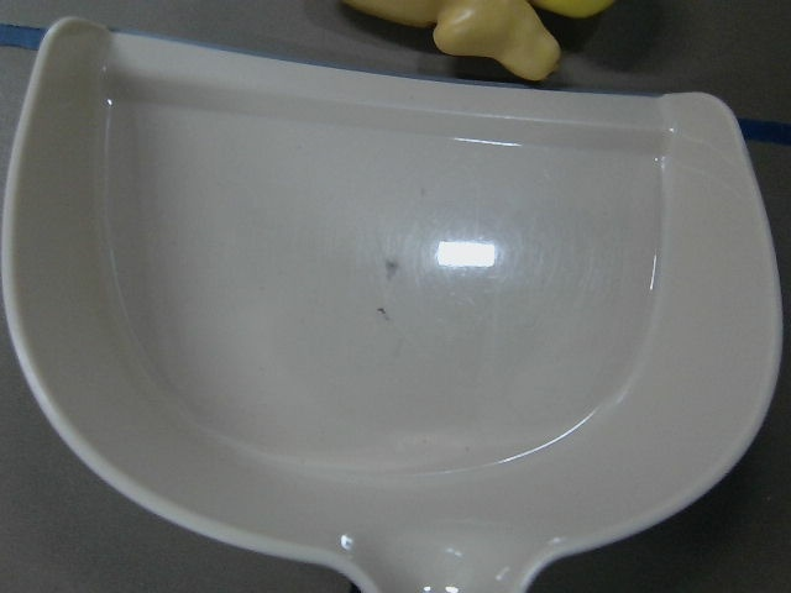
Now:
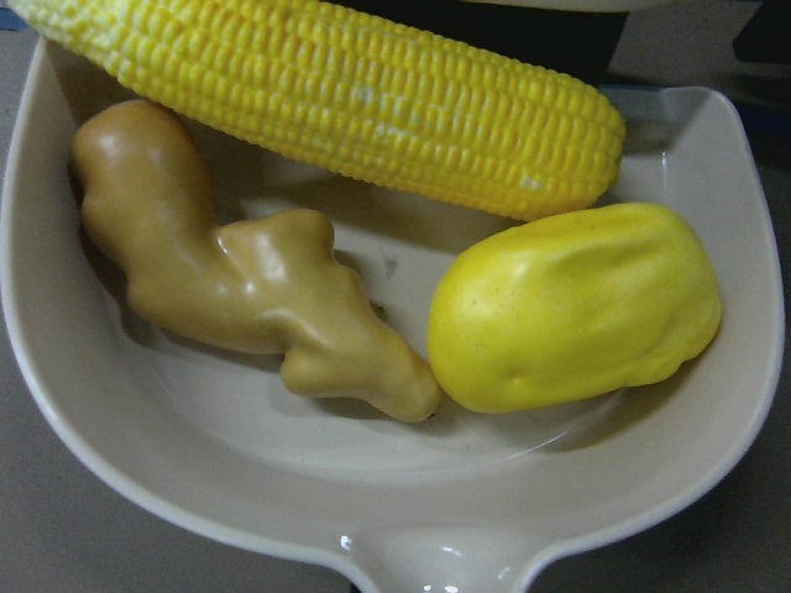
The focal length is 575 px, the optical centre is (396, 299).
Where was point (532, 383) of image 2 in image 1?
moved
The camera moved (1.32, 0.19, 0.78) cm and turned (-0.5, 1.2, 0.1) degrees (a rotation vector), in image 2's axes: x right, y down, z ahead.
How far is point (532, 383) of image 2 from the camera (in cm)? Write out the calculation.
Same point in image 1: it moved, so can't triangulate
Depth by eye ≈ 16.4 cm
